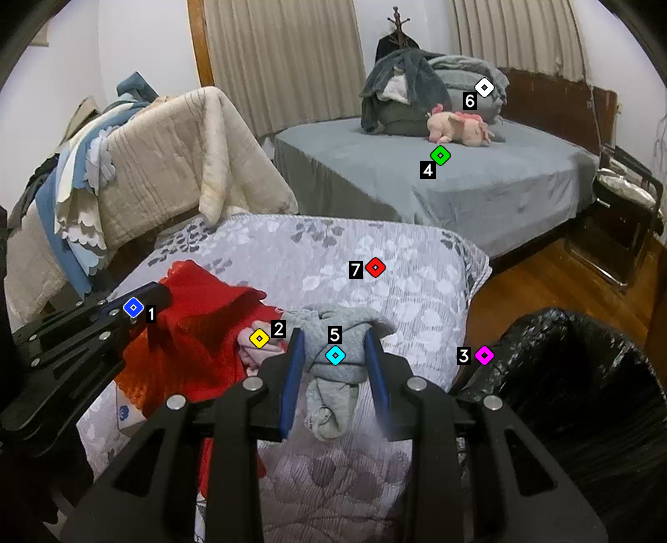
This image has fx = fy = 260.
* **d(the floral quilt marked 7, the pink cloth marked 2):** 16.9 centimetres.
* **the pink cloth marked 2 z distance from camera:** 19.2 centimetres.
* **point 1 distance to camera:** 11.5 centimetres.
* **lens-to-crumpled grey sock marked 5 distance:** 11.4 centimetres.
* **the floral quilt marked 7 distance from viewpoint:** 30.6 centimetres.
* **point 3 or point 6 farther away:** Point 6.
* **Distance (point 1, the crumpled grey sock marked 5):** 12.1 centimetres.
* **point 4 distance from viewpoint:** 77.0 centimetres.
